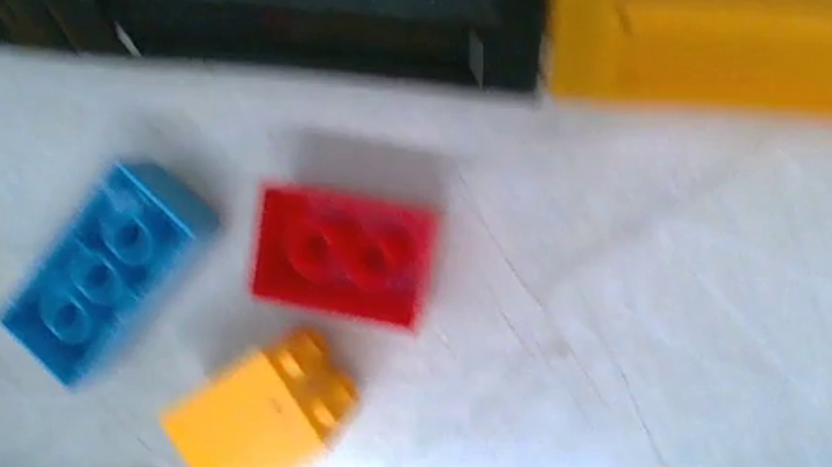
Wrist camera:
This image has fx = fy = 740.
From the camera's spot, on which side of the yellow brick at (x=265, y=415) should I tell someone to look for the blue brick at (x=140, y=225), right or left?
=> left
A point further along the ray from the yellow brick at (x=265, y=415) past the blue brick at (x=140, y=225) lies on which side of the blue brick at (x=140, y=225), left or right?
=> left
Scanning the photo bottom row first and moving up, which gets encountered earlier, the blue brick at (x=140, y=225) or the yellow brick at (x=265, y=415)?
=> the yellow brick
